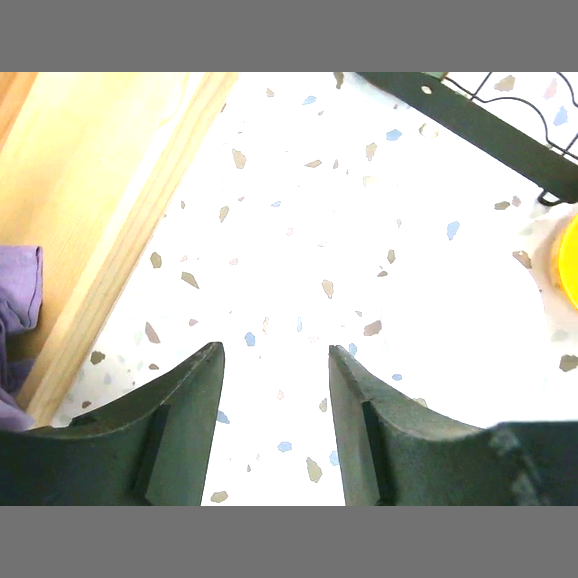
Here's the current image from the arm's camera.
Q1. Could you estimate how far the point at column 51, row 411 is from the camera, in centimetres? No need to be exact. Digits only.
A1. 39

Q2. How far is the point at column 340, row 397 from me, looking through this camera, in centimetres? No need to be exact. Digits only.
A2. 11

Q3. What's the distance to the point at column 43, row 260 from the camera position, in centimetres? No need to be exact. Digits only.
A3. 40

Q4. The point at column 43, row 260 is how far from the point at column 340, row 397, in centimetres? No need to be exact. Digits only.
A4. 42

